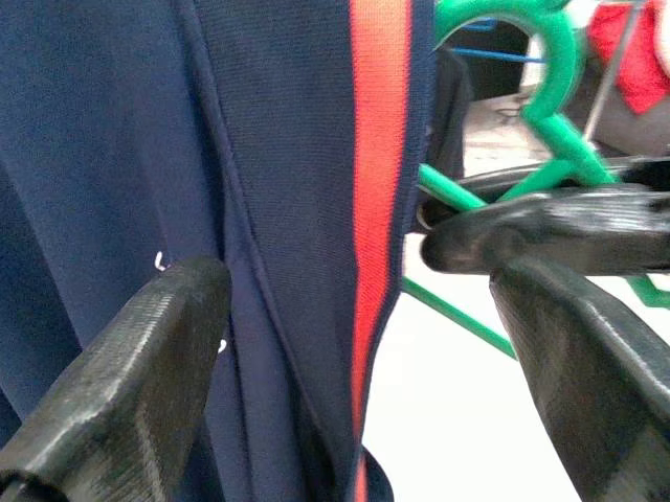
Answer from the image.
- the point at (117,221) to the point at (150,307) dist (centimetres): 6.5
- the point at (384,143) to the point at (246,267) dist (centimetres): 5.2
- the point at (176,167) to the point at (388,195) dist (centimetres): 5.4
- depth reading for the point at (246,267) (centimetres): 11.8
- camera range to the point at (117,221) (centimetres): 12.4
